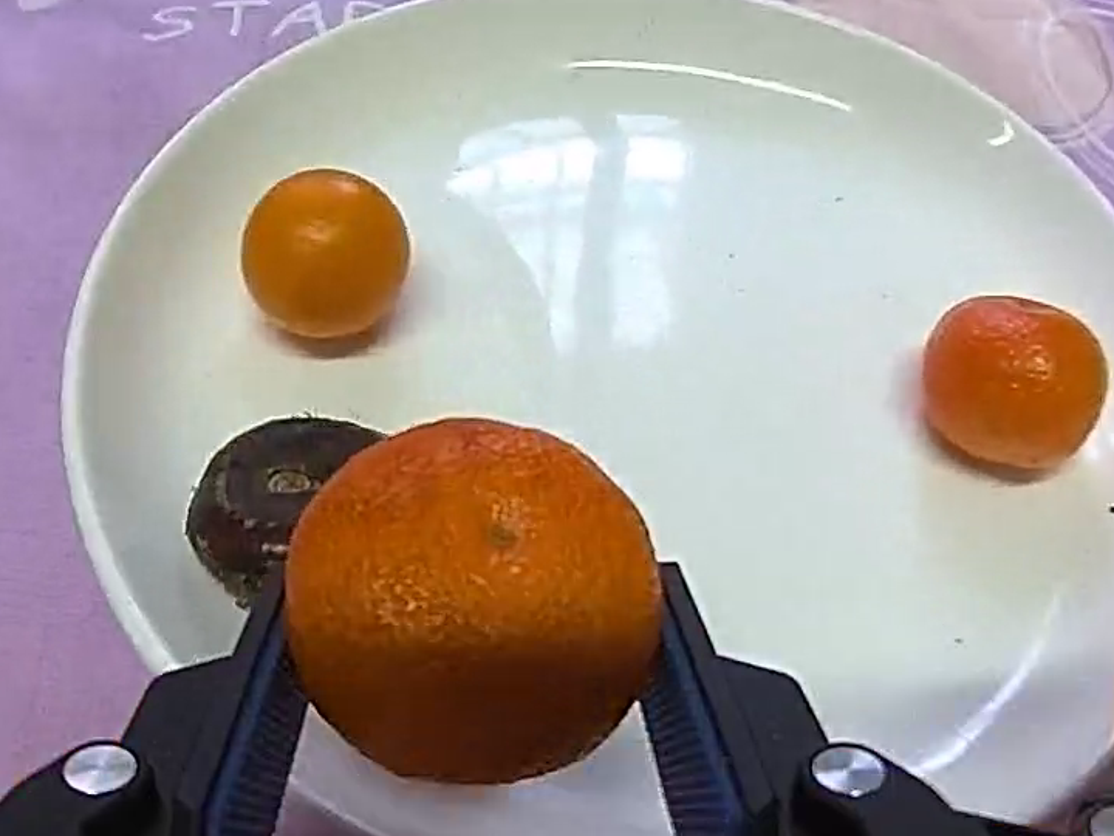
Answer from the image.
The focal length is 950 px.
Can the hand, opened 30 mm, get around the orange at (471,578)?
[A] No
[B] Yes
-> [A]
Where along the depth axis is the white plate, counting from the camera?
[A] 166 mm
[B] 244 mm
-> [B]
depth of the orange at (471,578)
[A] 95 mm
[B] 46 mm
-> [A]
